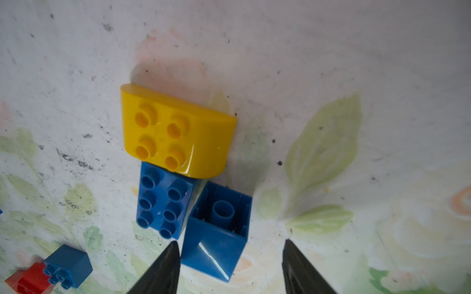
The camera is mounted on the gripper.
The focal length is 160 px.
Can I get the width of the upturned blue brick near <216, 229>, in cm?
3.1 centimeters

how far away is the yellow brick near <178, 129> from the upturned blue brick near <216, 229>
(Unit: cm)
5.0 centimeters

